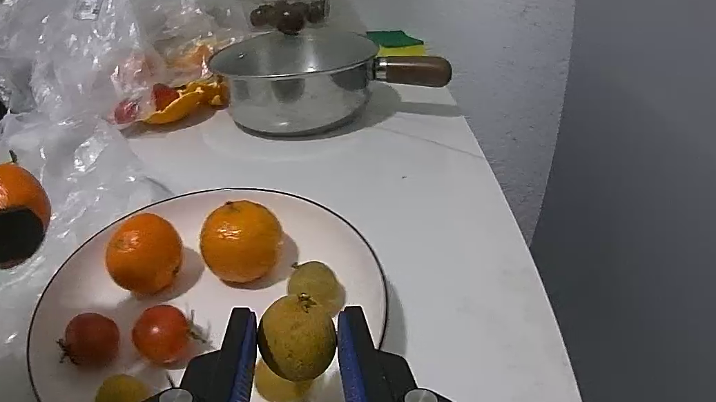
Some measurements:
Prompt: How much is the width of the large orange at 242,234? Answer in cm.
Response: ~4.2 centimeters

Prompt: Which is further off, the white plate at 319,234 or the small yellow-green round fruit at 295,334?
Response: the white plate

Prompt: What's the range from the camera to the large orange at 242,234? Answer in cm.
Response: ~20.9 centimeters

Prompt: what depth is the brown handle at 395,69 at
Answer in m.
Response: ~0.366 meters

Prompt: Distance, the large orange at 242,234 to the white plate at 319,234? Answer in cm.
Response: ~4.6 centimeters

